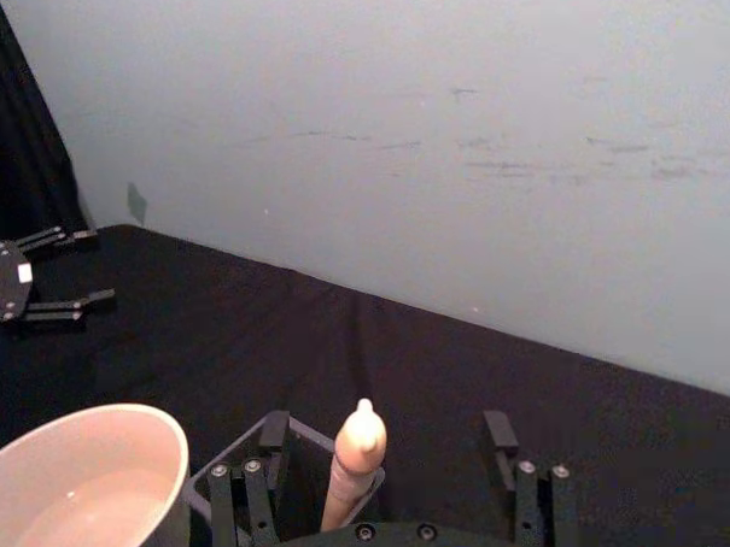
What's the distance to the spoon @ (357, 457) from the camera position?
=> Roughly 155 millimetres
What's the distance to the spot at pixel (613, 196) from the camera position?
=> Roughly 347 millimetres
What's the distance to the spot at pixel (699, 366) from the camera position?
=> Roughly 362 millimetres
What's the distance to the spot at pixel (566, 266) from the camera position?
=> Roughly 392 millimetres
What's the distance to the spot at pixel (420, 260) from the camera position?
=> Roughly 482 millimetres
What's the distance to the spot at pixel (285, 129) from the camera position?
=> Roughly 518 millimetres
